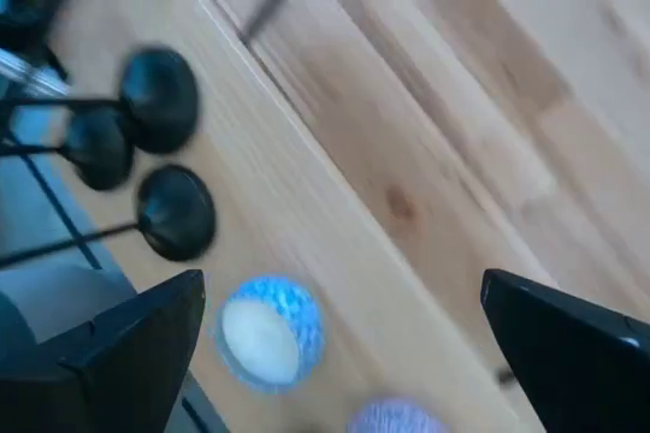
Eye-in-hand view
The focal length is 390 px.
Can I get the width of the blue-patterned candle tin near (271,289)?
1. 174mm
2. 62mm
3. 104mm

2

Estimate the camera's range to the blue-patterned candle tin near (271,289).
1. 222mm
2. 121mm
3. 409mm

1

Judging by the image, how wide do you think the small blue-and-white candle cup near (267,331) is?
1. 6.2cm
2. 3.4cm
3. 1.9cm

1

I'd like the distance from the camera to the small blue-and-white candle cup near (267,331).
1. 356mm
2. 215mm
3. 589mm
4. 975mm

2

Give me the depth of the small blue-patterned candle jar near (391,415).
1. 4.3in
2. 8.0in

2

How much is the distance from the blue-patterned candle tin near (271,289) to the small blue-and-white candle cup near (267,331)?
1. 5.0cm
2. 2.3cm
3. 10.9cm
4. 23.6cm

2

